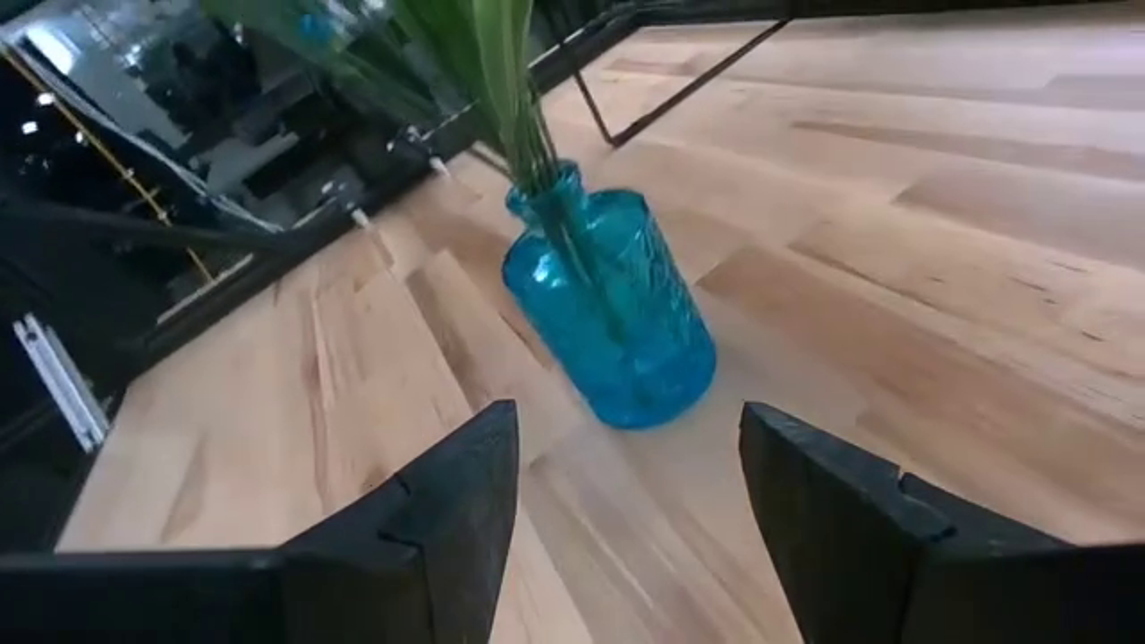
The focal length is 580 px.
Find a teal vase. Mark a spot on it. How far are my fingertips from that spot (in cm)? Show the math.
Where the fingertips would meet: at (640, 421), depth ≈ 10.9 cm
Teal vase: at (591, 274), depth ≈ 20.6 cm
Ahead = object depth − fingertip depth = 20.6 − 10.9 = 9.7 cm
Right of the fingertips ≈ -0.8 cm
Down from the fingertips ≈ -3.6 cm
Straight-line distance = √(ahead² + right² + down²) = √(9.7² + (-0.8)² + (-3.6)²) = 10.4 cm
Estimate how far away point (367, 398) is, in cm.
37.6
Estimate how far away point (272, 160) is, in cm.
102.3
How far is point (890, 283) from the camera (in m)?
0.25
